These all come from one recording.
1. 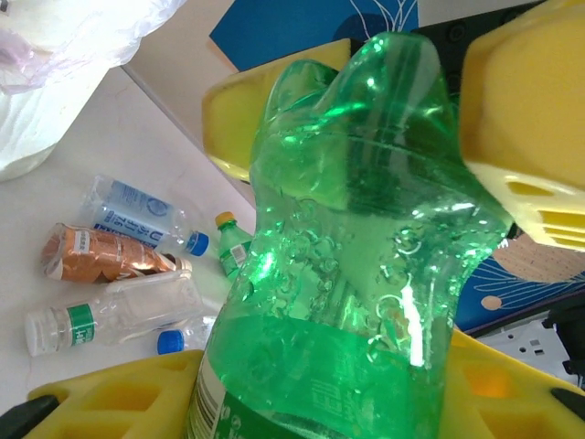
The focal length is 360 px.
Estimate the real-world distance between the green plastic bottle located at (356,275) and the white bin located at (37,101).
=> 35.1 cm
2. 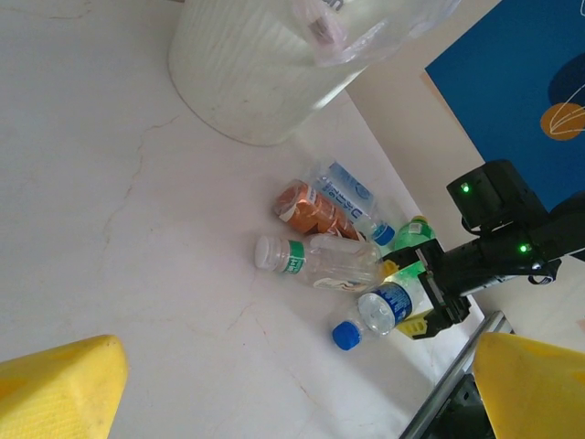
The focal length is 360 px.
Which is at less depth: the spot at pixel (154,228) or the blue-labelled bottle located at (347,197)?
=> the spot at pixel (154,228)
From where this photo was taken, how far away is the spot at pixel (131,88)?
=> 44.1 cm
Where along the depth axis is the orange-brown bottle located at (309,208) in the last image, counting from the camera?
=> 44.3 cm
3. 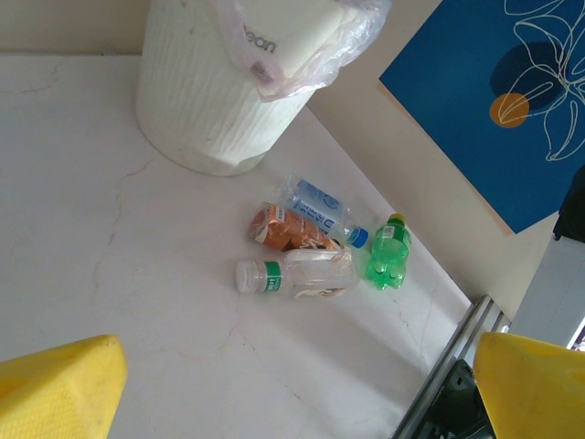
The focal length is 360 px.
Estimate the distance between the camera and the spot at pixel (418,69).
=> 70.6 cm
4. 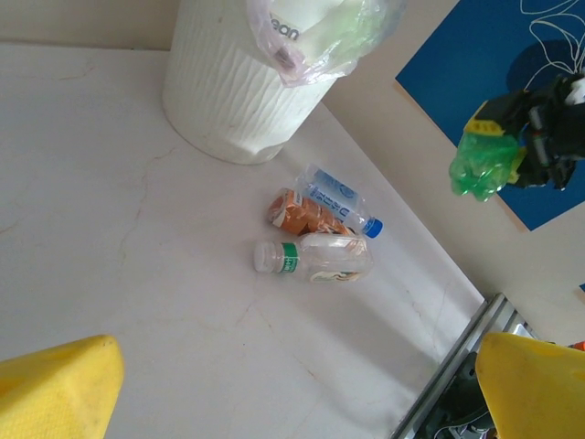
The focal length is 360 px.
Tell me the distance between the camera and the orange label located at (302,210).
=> 49.8 cm
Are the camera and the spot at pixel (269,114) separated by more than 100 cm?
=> no
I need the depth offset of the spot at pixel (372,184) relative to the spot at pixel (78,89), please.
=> 22.9 cm
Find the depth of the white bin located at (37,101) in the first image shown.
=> 30.3 cm
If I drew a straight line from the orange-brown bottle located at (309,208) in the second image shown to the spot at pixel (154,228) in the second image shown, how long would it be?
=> 18.0 cm
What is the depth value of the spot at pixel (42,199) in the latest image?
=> 39.2 cm
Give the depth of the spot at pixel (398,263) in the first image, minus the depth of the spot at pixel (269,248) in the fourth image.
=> -40.3 cm
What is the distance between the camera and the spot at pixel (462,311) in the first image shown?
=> 65.9 cm
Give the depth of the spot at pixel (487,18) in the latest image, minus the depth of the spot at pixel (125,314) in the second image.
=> 31.4 cm
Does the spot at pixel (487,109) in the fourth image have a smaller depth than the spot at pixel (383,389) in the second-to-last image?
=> yes
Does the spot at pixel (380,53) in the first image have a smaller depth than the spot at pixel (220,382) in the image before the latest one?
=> yes
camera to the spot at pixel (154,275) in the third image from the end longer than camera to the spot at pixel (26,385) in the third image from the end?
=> yes
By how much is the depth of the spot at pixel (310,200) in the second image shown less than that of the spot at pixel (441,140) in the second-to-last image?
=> 27.6 cm
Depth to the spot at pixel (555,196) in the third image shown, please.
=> 62.0 cm
